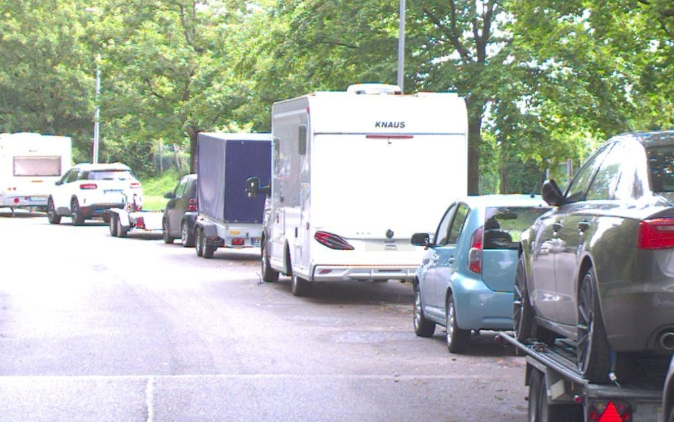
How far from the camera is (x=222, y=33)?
6535 cm

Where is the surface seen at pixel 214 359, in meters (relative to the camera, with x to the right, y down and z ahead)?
(-1.12, 1.35, 20.60)

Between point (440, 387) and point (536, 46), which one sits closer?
point (440, 387)

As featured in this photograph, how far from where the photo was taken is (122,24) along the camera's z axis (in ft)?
217

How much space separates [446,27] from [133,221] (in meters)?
11.3

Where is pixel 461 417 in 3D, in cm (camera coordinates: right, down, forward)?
(86, 141, 1543)

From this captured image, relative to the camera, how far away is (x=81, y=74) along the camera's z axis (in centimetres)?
7716

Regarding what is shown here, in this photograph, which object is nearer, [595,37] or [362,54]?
[595,37]

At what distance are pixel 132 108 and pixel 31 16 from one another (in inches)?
589

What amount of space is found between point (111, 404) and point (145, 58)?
167 ft

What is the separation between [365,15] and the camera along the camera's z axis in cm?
4163

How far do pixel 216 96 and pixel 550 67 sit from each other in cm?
1902

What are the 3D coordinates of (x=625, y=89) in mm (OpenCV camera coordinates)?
(5375, -2255, 41880)

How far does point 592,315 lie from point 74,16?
66.4m

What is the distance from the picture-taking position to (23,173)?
68.6 m

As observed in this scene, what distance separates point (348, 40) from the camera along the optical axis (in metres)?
44.5

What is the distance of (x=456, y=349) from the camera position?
22.2 meters

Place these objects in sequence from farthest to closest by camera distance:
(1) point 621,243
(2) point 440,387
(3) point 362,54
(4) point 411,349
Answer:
(3) point 362,54 > (4) point 411,349 > (2) point 440,387 > (1) point 621,243

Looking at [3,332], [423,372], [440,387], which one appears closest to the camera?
[440,387]

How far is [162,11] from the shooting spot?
63021mm

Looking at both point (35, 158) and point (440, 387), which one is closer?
point (440, 387)

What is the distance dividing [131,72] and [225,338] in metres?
45.1

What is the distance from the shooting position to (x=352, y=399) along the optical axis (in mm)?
16778
